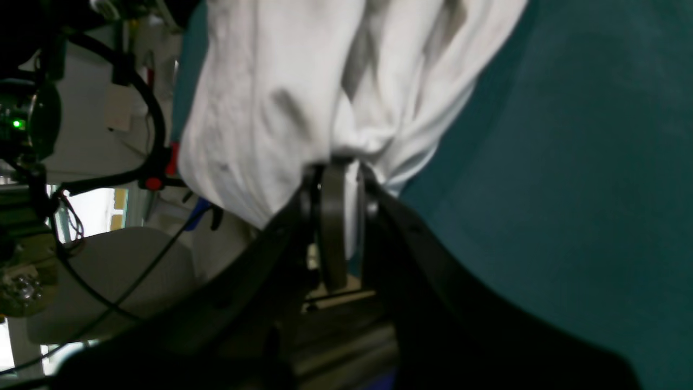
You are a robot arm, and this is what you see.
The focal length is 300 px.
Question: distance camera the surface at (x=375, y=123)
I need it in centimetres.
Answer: Estimated at 11.6 centimetres.

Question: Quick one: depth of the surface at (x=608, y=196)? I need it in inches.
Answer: That's 5.1 inches.

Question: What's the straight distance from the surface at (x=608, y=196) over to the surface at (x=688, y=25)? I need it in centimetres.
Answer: I get 7.2 centimetres.

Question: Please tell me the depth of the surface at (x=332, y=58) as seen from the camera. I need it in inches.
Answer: It's about 4.4 inches away.

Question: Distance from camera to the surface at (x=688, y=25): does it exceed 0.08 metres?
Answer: Yes.

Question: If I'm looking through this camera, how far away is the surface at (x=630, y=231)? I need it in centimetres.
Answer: Estimated at 12.5 centimetres.

